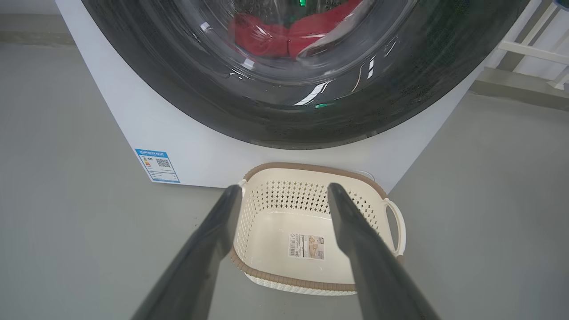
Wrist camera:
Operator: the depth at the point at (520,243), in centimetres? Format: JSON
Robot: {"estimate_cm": 51.9}
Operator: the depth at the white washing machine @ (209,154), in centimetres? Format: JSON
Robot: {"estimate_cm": 44.9}
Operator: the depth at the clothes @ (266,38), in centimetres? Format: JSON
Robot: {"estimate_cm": 35.1}
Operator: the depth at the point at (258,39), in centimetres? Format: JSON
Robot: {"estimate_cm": 35.0}
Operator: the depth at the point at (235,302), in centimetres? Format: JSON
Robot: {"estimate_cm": 39.3}
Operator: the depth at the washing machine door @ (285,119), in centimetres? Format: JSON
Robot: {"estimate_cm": 32.6}
